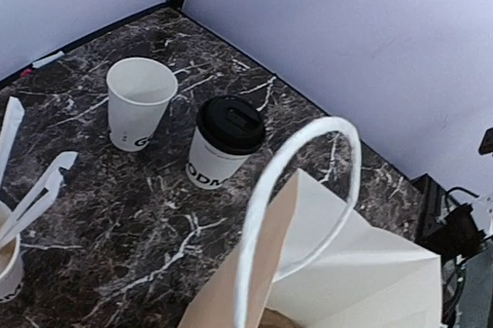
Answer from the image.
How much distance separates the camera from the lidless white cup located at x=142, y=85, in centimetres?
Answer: Approx. 44.4cm.
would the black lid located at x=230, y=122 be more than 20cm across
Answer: No.
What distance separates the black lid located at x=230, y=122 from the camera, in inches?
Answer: Approx. 16.3in.
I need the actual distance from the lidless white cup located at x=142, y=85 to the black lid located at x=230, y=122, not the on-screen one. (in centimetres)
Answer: Approx. 13.1cm.
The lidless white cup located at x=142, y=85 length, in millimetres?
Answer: Approx. 121mm.
